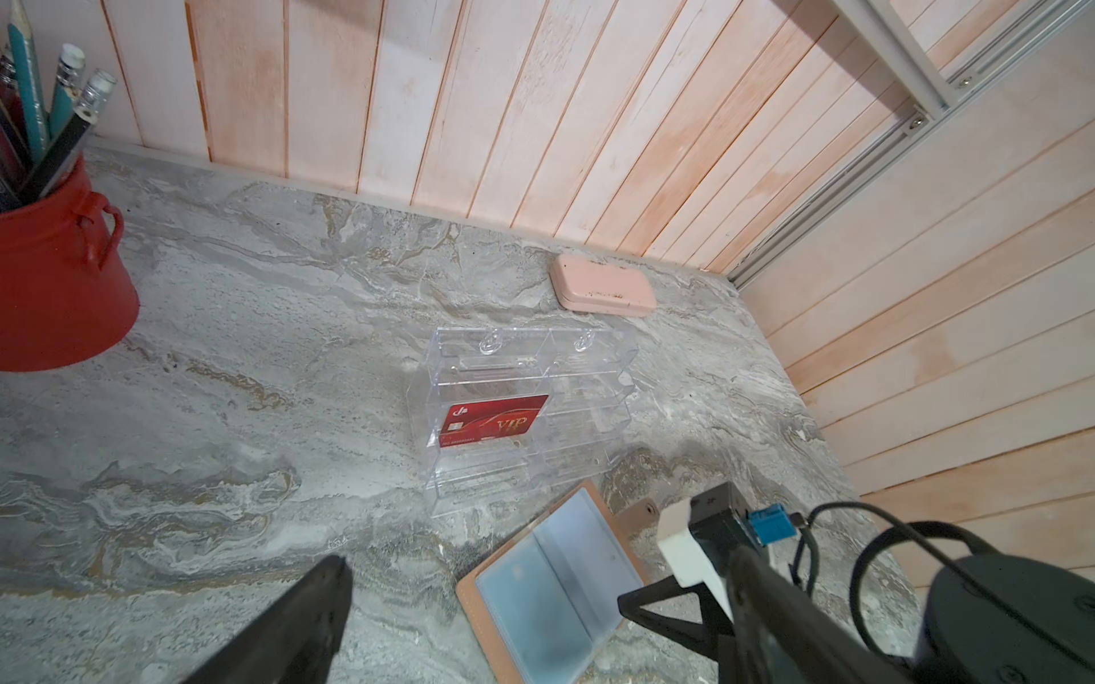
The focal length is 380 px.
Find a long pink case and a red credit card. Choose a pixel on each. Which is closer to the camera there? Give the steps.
Long pink case: at (599, 288), depth ≈ 50.2 cm
Red credit card: at (492, 419), depth ≈ 30.5 cm
Compare the depths: 30.5 < 50.2
Closer to the camera: red credit card
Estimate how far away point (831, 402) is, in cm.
70.5
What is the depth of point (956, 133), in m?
0.577
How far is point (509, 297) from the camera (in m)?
0.460
